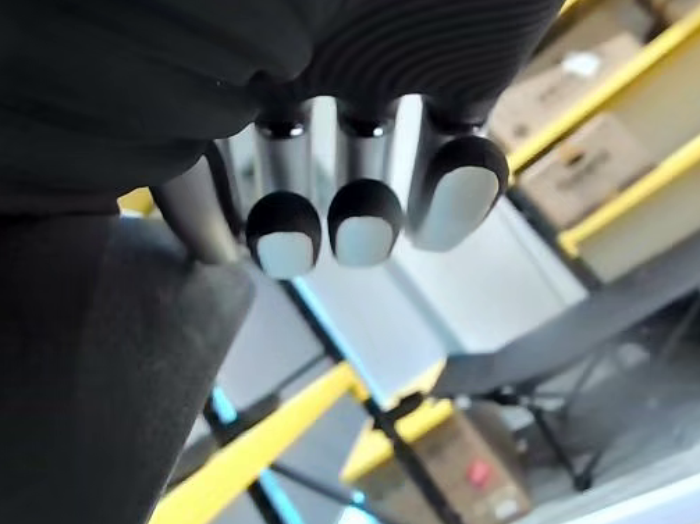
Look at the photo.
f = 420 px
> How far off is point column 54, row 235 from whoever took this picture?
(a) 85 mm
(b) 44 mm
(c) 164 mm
(a)
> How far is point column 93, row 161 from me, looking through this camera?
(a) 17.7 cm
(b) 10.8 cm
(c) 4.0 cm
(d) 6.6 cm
(d)
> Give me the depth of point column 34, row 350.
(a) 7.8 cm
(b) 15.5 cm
(a)
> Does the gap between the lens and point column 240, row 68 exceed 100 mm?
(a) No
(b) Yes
(a)
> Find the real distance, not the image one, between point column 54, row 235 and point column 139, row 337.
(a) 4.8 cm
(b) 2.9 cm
(b)
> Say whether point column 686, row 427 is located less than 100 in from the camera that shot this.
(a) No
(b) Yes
(b)
